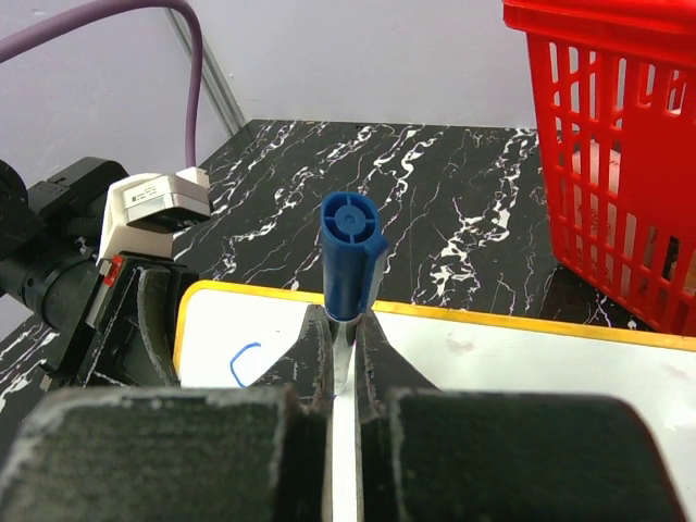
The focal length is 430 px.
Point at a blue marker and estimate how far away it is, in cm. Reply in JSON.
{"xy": [351, 252], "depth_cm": 8.0}
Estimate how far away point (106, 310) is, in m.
0.26
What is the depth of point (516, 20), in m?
0.26
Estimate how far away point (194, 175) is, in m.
0.31
